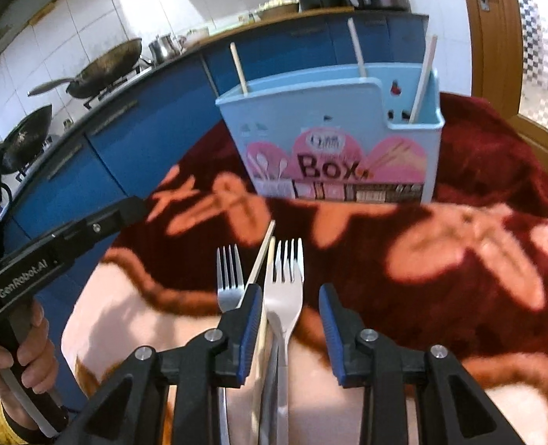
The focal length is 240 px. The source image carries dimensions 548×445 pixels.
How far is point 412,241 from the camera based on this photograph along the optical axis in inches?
6.26

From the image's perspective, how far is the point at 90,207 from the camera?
555 mm

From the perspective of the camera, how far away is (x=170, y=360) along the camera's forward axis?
70 mm

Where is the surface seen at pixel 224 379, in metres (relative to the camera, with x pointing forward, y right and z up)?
(0.064, -0.017, -0.051)

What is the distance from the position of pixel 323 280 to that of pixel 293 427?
103 millimetres

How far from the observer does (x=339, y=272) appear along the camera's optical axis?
16.3 cm

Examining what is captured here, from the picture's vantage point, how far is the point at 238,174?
12.76 inches

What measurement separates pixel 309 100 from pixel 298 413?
0.676ft

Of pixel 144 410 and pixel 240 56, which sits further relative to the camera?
pixel 240 56

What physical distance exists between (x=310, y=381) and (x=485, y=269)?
0.145 metres

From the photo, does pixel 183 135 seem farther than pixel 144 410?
Yes

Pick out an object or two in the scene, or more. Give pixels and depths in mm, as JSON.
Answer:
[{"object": "chopstick", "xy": [263, 248], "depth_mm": 196}, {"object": "red flowered blanket", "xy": [483, 201], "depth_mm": 174}, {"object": "pale fork", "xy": [286, 271], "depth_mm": 172}, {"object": "light blue utensil box", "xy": [327, 131], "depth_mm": 169}, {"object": "metal fork", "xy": [229, 271], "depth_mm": 194}]

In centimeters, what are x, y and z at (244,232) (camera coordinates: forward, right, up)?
(22.0, -2.7, -0.9)

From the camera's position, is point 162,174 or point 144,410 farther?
point 162,174

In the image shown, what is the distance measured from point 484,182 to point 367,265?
175 millimetres

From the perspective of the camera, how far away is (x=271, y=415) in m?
0.104

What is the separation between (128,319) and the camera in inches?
7.66

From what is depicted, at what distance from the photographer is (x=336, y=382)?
11.3 centimetres
